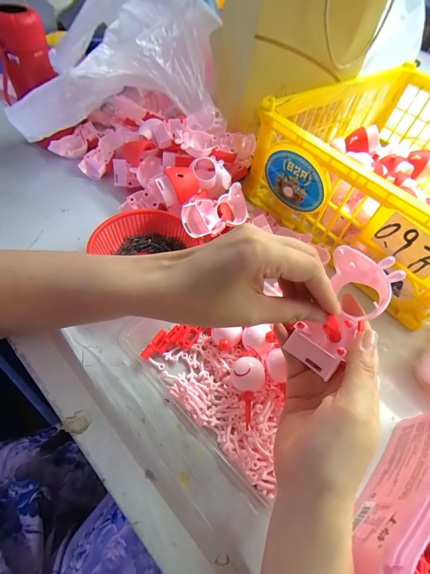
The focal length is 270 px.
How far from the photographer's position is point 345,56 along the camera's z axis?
0.431 meters

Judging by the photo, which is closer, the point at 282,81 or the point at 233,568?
the point at 233,568

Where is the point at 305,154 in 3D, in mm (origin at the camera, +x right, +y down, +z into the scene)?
(123, -179, 370)

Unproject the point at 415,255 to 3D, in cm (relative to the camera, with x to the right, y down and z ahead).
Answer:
(23.7, -3.7, 32.0)

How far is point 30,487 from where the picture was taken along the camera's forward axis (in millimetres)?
382

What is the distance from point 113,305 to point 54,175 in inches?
14.94

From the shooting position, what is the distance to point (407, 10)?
774 millimetres

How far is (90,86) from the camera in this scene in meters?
0.374

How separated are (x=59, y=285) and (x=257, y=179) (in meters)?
0.357

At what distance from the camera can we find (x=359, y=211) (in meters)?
0.349

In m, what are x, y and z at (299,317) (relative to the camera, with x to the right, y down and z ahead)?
(0.061, 0.022, 0.196)

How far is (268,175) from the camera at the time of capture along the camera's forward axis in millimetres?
432

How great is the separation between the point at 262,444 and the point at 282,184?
351mm

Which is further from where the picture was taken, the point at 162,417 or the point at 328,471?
the point at 162,417

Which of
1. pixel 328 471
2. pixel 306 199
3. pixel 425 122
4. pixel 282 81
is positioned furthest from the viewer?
pixel 425 122

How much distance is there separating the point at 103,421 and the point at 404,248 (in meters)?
0.387

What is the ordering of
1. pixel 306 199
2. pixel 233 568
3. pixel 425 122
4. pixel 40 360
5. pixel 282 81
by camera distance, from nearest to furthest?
pixel 233 568 < pixel 40 360 < pixel 306 199 < pixel 282 81 < pixel 425 122

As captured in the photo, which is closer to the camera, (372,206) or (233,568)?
(233,568)

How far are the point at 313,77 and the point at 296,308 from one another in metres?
0.510

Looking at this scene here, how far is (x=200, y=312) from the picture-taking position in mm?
189

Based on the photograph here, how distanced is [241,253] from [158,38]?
1.280 feet

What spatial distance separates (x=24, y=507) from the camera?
1.181 feet

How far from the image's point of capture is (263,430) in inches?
10.02
